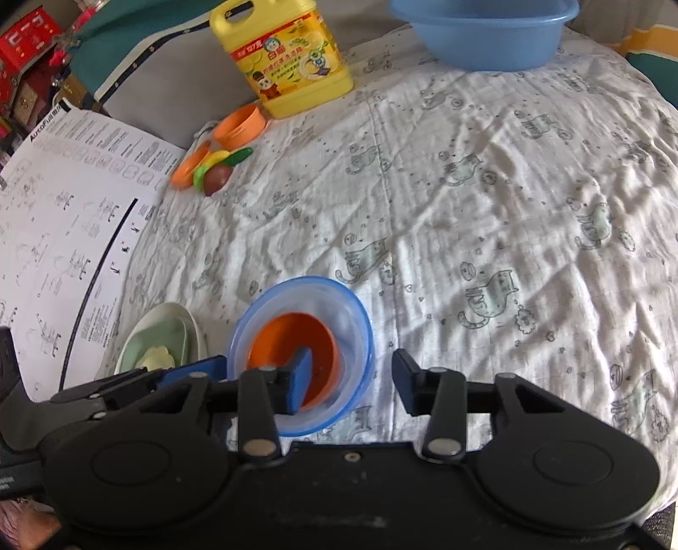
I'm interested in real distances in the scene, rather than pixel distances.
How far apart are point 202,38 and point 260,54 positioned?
0.25 metres

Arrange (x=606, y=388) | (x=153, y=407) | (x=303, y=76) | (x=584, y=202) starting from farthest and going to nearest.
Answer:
(x=303, y=76), (x=584, y=202), (x=606, y=388), (x=153, y=407)

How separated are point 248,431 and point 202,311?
278 millimetres

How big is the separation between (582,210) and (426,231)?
13.0 cm

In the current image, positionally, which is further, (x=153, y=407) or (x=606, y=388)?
(x=606, y=388)

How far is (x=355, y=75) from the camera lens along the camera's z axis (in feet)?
1.44

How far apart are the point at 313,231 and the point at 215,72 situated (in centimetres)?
51.2

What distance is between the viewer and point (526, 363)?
6.56 inches

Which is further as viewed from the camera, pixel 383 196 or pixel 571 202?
pixel 383 196

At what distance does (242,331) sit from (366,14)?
0.56m

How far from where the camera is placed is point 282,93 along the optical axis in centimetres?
41.9

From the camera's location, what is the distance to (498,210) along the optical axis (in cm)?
22.5

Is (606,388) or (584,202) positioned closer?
(606,388)

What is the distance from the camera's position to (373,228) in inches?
10.58

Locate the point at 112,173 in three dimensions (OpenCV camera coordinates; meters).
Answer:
(-0.538, -0.240, 0.528)

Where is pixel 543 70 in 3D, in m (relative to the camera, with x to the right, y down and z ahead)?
(0.252, -0.274, 0.285)

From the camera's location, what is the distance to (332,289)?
0.18 m

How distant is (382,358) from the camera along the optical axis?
209mm

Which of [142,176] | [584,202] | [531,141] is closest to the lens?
[584,202]

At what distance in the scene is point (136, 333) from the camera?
32.3 centimetres

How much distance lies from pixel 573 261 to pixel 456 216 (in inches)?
3.93

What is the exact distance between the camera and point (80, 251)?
0.44 metres

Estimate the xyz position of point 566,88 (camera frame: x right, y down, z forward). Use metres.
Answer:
(0.256, -0.228, 0.257)
